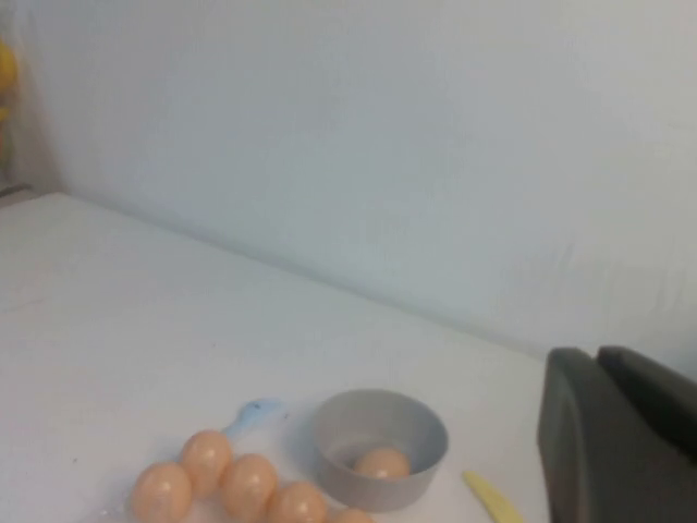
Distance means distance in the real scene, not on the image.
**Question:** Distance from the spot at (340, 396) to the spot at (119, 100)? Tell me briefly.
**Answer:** About 0.662 m apart.

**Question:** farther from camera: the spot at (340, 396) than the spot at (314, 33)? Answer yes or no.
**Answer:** No.

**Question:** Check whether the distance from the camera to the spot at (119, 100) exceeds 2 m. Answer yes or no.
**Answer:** No.

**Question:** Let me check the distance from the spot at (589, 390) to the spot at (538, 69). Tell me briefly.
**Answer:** Around 0.663 m, point to point.

